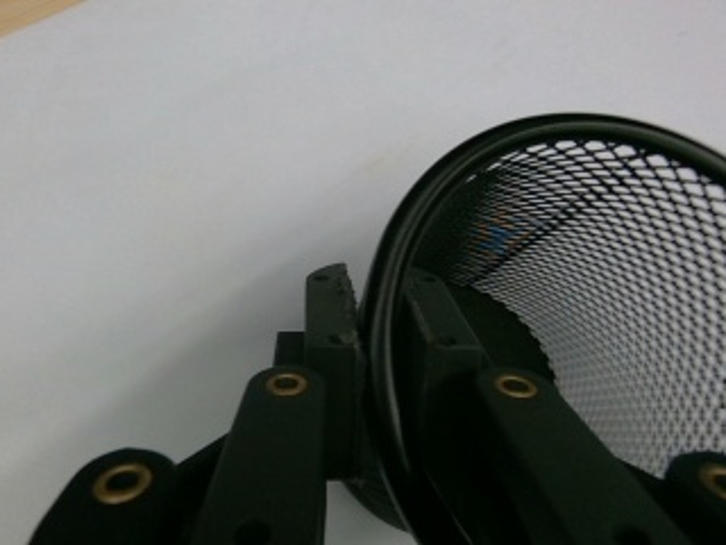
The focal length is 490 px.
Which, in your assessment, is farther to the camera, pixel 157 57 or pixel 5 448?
pixel 157 57

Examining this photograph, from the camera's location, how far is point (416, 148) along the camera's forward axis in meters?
0.22

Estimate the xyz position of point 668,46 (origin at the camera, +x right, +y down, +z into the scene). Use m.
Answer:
(0.147, -0.109, 0.248)

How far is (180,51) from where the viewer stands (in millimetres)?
225

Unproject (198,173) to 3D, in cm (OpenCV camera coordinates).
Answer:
(-6.9, -4.2, 20.3)

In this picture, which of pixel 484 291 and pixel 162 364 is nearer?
pixel 162 364

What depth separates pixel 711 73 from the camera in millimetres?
244

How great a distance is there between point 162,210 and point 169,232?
0.01 m

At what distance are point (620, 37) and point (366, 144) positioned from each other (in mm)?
141

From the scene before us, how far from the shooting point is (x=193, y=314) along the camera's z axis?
0.18 m

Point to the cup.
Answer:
(629,307)

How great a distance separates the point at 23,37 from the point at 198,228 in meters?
0.13

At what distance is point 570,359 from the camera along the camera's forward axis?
0.621 ft

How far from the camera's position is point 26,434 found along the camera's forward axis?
161 mm

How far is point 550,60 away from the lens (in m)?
0.24

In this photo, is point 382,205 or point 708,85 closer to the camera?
point 382,205

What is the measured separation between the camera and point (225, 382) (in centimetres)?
17.4

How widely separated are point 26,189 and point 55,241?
2.9 cm
